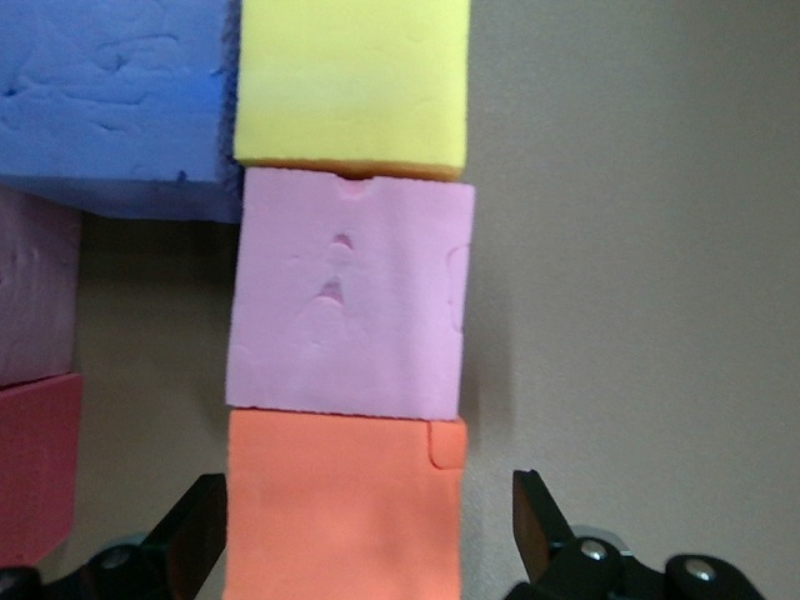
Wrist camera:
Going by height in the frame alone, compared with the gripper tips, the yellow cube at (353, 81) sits higher.
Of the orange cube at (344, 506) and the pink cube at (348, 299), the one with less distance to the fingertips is the orange cube.
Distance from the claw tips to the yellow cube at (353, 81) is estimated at 12.3 centimetres.
